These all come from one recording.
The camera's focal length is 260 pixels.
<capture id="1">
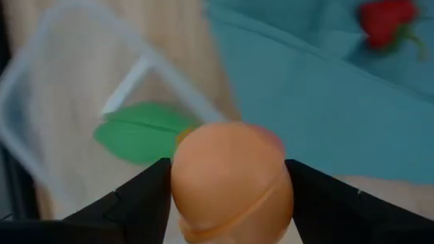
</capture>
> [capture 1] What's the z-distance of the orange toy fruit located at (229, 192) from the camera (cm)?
8.3
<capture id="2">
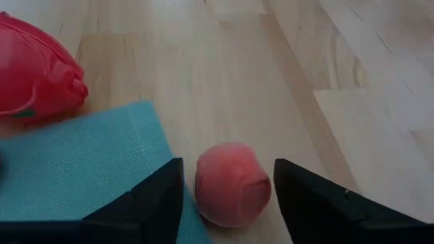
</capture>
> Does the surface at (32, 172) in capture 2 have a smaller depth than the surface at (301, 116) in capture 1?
yes
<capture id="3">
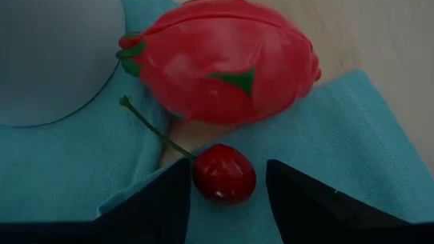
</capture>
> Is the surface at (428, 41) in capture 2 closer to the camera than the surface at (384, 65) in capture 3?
no
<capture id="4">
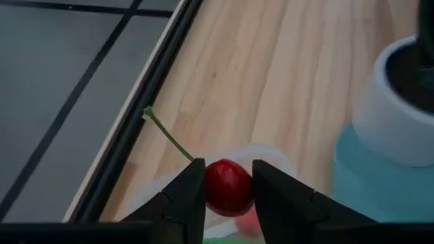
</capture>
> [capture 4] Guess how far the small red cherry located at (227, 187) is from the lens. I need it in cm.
10.0
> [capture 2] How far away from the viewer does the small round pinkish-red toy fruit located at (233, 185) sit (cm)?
9.4
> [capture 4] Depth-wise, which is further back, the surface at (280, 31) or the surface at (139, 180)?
surface at (280, 31)
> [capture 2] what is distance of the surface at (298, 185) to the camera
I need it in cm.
8.3
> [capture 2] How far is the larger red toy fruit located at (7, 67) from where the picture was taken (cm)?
9.8
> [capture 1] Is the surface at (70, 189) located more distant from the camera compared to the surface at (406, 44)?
yes
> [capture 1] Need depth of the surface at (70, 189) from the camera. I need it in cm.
26.9
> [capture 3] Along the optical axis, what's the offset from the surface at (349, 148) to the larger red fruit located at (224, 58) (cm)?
-3.7
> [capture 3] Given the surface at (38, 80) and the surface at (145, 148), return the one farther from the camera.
surface at (145, 148)
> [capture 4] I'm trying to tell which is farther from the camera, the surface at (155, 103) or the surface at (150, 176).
surface at (155, 103)
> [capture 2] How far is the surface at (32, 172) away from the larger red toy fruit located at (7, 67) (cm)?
4.6
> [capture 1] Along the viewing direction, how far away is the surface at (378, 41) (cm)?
18.7
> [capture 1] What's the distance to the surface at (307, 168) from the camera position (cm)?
9.4
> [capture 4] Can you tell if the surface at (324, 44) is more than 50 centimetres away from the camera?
no
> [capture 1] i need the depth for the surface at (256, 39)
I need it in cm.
18.5
